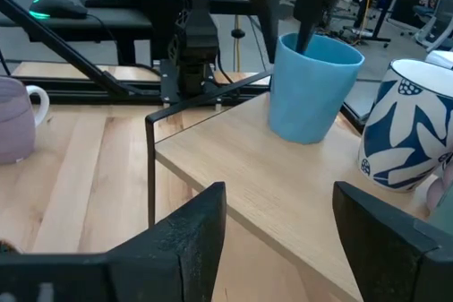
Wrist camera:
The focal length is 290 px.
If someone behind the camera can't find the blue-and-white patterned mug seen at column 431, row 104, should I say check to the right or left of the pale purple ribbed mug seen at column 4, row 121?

right

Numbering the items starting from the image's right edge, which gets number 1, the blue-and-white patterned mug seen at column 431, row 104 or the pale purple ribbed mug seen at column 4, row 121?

the blue-and-white patterned mug

